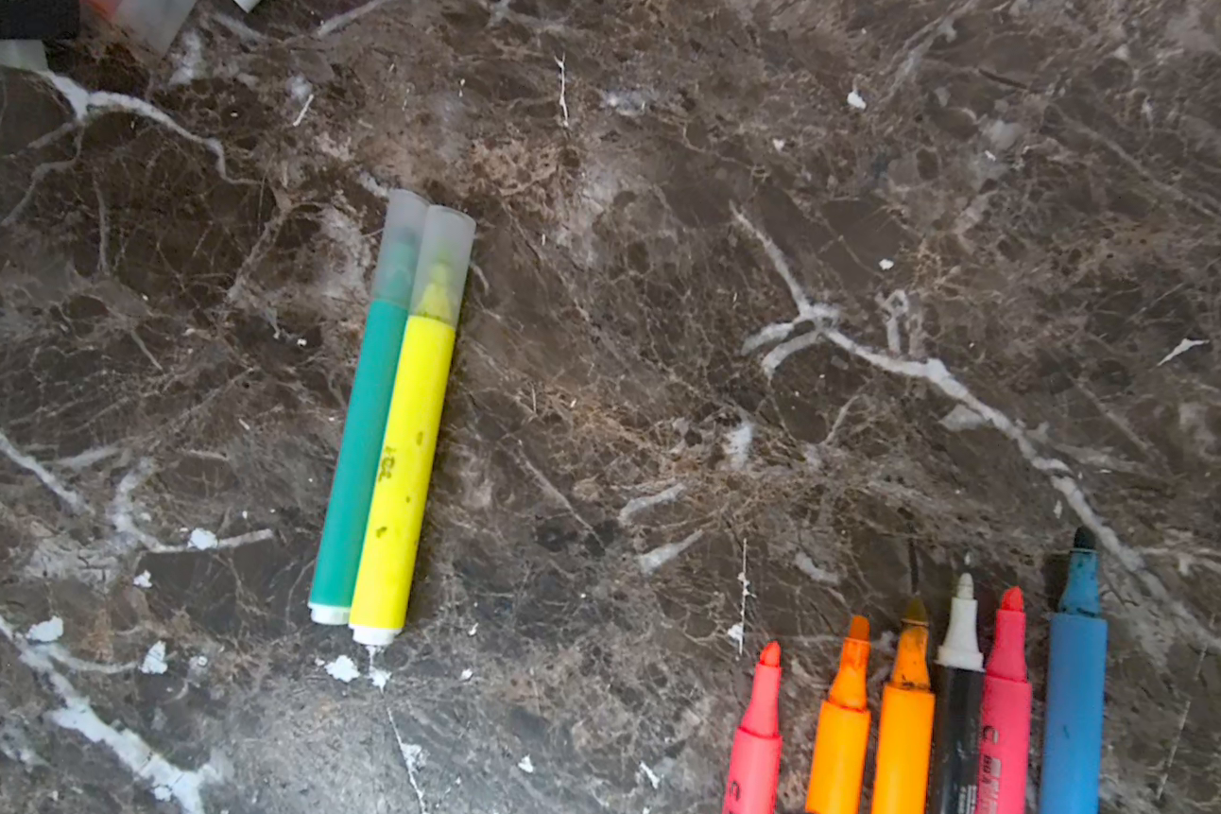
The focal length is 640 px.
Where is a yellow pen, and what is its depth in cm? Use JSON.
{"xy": [403, 481], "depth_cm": 20.1}
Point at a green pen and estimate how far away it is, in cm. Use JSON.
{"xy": [370, 394], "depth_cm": 20.4}
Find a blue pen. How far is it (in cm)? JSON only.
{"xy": [1076, 643], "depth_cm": 19.4}
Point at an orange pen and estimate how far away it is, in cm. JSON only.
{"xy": [843, 729], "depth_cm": 19.2}
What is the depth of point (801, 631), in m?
0.208
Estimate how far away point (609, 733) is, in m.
0.206
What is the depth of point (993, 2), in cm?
22.7
